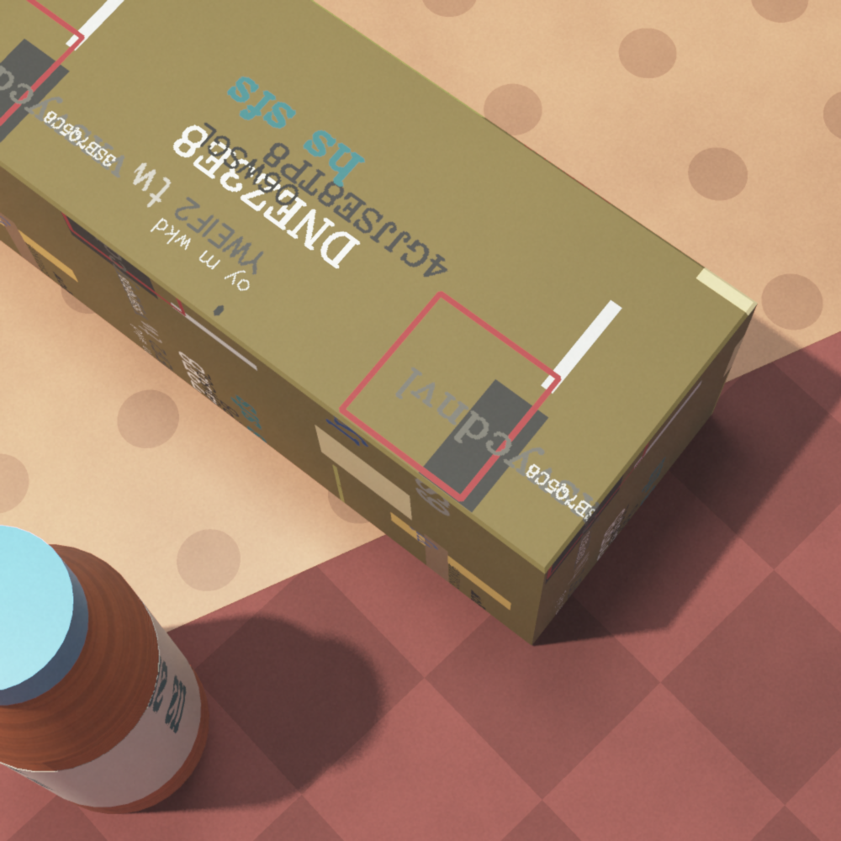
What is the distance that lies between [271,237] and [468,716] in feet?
0.414

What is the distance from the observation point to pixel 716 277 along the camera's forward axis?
0.372 metres

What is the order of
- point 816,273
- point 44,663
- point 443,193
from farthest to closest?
point 816,273, point 443,193, point 44,663

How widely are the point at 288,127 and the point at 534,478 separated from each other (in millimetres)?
100

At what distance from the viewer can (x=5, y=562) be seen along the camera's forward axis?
0.302 meters

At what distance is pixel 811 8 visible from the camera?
1.567ft

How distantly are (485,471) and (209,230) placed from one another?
0.083m

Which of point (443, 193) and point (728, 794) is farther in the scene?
point (728, 794)

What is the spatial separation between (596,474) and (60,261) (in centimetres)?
15.4

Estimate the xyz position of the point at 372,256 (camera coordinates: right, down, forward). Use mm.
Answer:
(-10, -36, 375)

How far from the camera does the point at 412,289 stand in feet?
1.222

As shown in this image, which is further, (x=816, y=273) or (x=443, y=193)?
(x=816, y=273)

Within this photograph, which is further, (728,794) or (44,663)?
(728,794)

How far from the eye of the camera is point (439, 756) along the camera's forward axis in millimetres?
411

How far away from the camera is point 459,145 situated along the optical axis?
384 mm

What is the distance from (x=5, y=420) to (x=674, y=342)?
180 millimetres

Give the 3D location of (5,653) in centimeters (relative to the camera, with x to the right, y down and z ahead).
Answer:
(-7.2, 4.1, 29.7)

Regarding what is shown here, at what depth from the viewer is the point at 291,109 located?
1.273 feet

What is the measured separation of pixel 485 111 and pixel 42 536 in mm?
166

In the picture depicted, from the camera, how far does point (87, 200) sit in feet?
1.252

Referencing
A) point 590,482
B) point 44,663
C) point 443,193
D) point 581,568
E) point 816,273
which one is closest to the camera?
point 44,663

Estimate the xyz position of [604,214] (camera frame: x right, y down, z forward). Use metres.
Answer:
(0.041, -0.046, 0.378)

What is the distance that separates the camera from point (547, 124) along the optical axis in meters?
0.467
